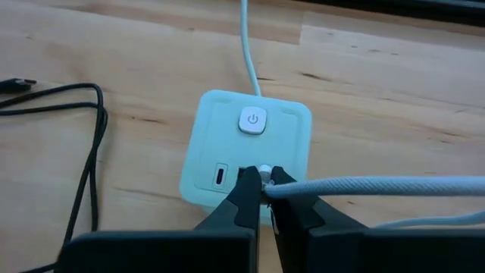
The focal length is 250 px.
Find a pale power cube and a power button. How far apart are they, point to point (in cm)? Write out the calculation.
Pale power cube: at (220, 120), depth ≈ 13.9 cm
Power button: at (252, 120), depth ≈ 13.7 cm
Offset in the image plane ≈ 1.8 cm
Depth offset = 13.9 − 13.7 = 0.2 cm
Distance = √(offset in the image plane² + depth offset²) = √(1.8² + 0.2²) = 1.8 cm
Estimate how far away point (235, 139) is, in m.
0.136
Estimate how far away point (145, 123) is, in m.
0.230
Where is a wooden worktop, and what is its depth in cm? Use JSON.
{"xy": [394, 83], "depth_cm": 23.5}
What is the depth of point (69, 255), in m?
0.035
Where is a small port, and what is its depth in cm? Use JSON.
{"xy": [218, 176], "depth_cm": 13.2}
